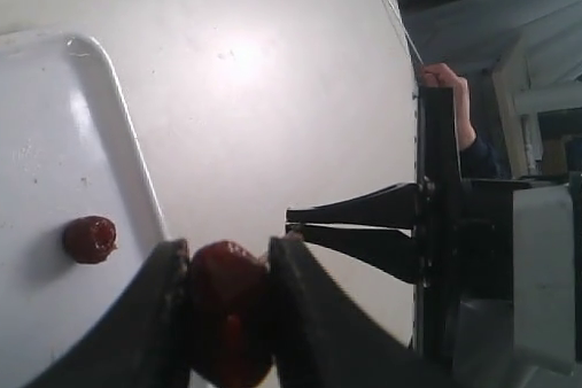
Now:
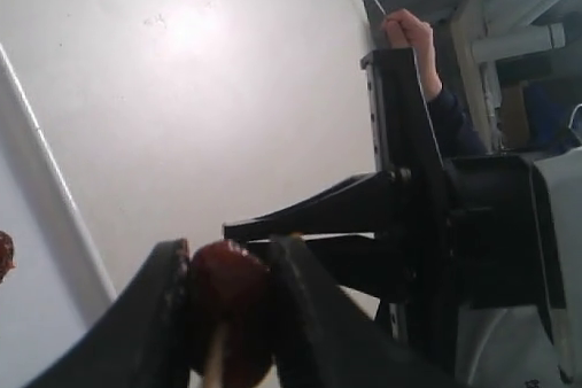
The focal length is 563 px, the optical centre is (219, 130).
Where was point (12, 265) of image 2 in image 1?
[115, 247]
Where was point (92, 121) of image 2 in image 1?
[173, 137]
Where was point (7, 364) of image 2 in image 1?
hidden
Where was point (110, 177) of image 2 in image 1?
[185, 186]
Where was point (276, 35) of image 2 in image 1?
[327, 74]
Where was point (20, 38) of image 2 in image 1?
[124, 64]
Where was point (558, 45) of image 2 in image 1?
out of view
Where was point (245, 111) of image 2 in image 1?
[297, 141]
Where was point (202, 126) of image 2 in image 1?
[260, 150]
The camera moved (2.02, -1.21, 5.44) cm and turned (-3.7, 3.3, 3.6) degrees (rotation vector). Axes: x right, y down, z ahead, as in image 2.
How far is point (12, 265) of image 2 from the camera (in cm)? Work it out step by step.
Match in image 1: (115, 247)
Lens distortion: small
Corrected for the turn = (115, 247) rotated by (3.7, -3.3, -3.6) degrees = (89, 218)
Disparity in x = 89 - 12 = 77 px
Pixels from centre = 89 - 219 = -130 px
Depth = (focal length * move right - pixels from centre * move ahead) / disparity = (563 * 2.02 - (-130) * 5.44) / 77 = (1137.26 - (-707.2)) / 77 = 1844.46 / 77 = 24.0 cm
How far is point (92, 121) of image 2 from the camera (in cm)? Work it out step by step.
Match in image 1: (173, 137)
Lens distortion: small
Corrected for the turn = (173, 137) rotated by (3.7, -3.3, -3.6) degrees = (139, 104)
Disparity in x = 139 - 92 = 47 px
Pixels from centre = 139 - 219 = -80 px
Depth = (focal length * move right - pixels from centre * move ahead) / disparity = (563 * 2.02 - (-80) * 5.44) / 47 = (1137.26 - (-435.2)) / 47 = 1572.46 / 47 = 33.5 cm
